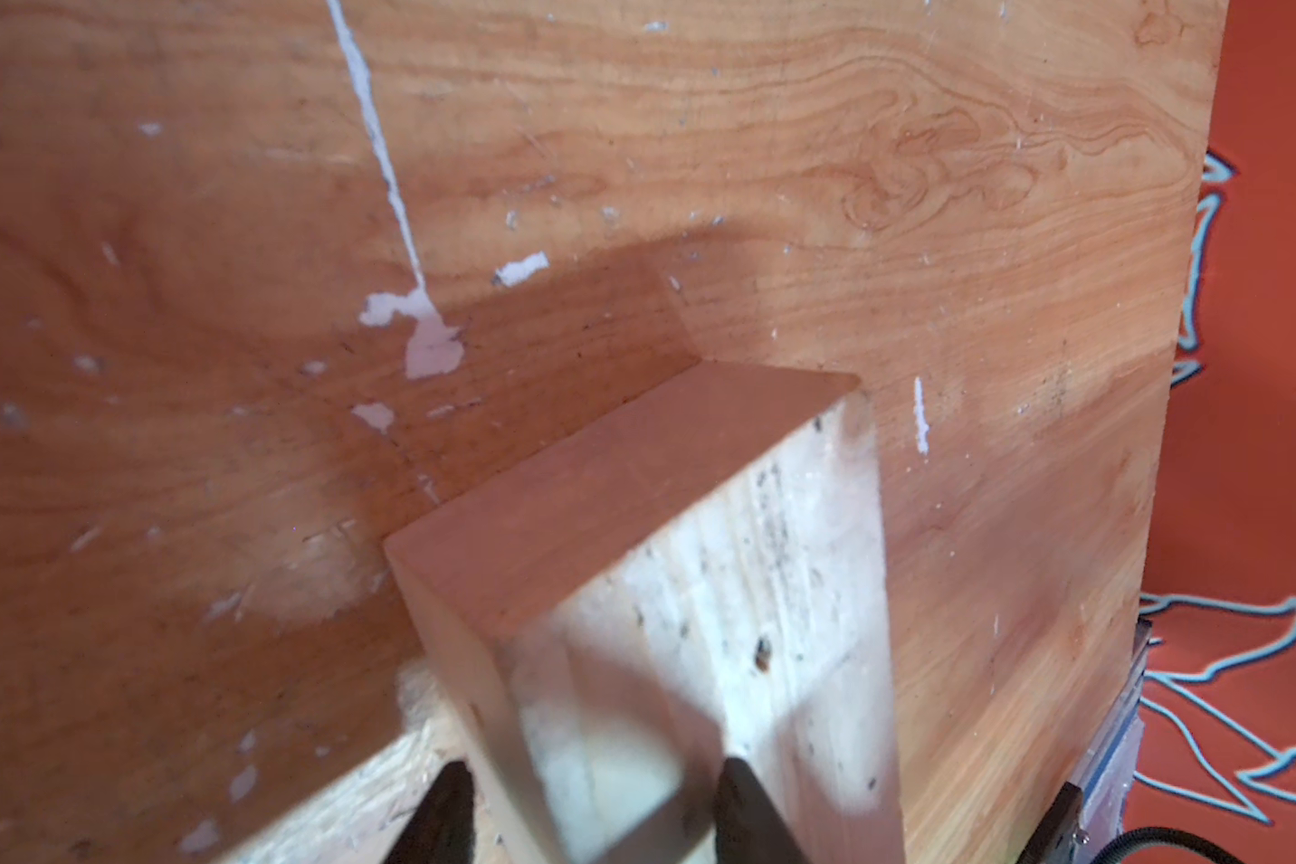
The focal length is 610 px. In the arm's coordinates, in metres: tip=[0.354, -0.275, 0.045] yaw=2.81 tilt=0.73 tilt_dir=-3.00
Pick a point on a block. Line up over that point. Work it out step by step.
Block: at (748, 598)
Going straight down, the gripper lands at: (592, 791)
Error right in the image ≈ 0.018 m
Error up in the image ≈ 0.030 m
Image right, in the arm's axes = (cos(yaw), sin(yaw)) = (cos(2.81), sin(2.81)) = (-0.946, 0.326)
Image up, in the arm's axes = (-sin(yaw), cos(yaw)) = (-0.326, -0.946)
Move = error right · image right + error up · image up = 0.018 · (-0.946, 0.326) + 0.030 · (-0.326, -0.946) = (-0.027, -0.023) m
Goal = tip + move = (0.354, -0.275) + (-0.027, -0.023) = (0.327, -0.298) m
Distance to move = √((-0.027)² + (-0.023)²) = 0.035 m
Lined up already (within 0.02 m)? 0.035 ≥ 0.02, so no
